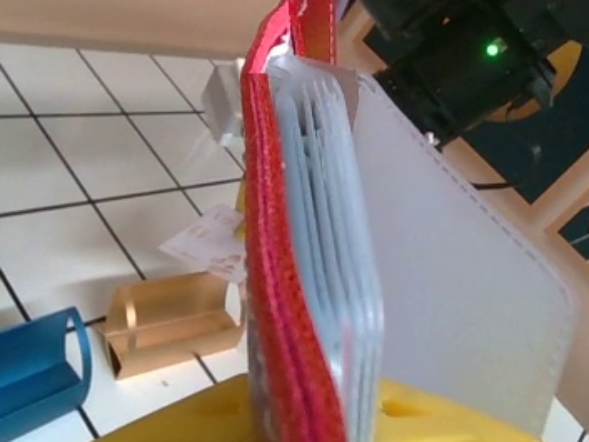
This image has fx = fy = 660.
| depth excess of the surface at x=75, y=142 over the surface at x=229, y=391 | 48 centimetres |
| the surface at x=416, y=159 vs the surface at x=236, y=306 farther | the surface at x=236, y=306 |
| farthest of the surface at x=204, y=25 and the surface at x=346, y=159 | the surface at x=204, y=25 |
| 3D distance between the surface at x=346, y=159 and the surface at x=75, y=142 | 52 centimetres |
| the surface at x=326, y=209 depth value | 7 centimetres |
